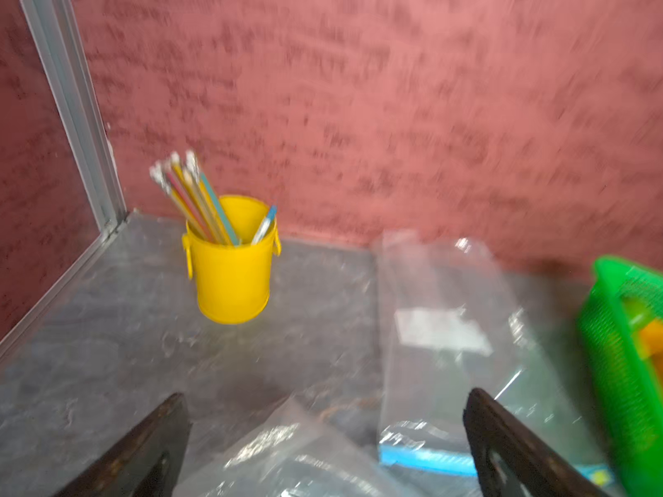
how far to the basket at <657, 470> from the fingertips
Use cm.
38.4
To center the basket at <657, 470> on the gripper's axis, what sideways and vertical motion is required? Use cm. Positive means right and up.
[31.2, -20.7]
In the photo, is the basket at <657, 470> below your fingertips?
yes
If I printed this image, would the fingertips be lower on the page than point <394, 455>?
no
